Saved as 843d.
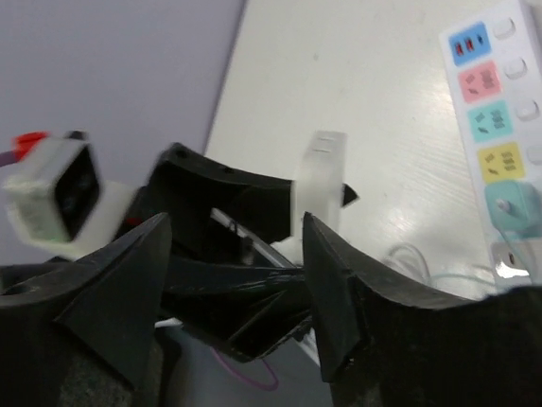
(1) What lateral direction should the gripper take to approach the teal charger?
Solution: Right.
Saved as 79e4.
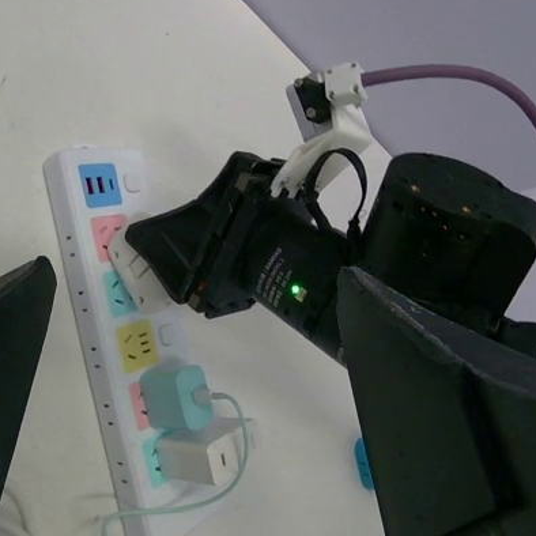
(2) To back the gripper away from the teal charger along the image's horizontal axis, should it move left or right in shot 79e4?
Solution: Right.
